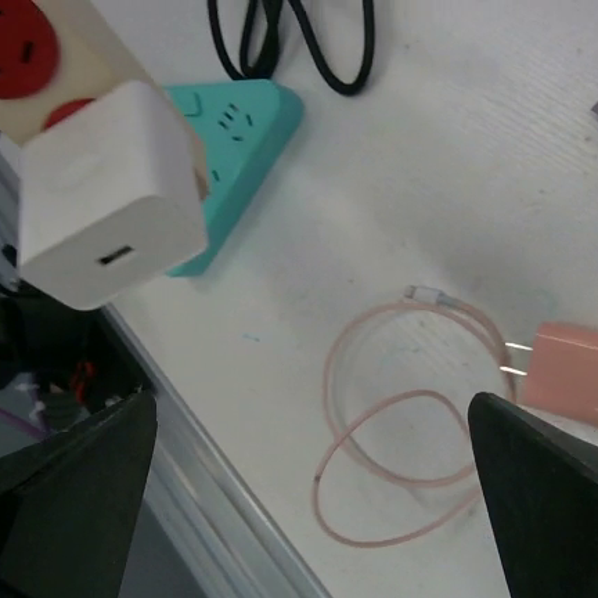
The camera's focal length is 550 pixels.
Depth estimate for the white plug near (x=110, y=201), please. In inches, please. About 6 in.
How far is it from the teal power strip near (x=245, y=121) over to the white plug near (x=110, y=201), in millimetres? About 211 mm.
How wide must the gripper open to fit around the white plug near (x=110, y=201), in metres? About 0.06 m.
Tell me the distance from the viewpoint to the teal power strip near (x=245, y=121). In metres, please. About 0.34 m.
